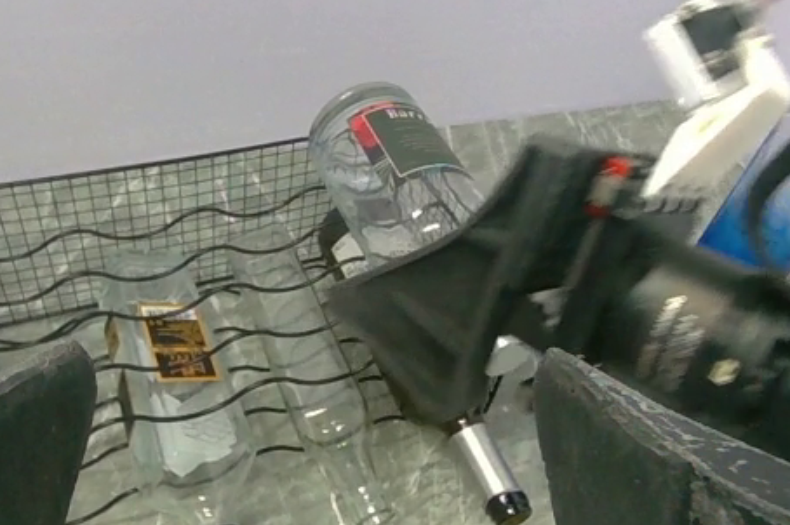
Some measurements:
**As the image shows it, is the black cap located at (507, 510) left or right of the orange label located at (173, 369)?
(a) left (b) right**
b

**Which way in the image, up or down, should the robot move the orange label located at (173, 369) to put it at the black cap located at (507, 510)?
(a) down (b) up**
a

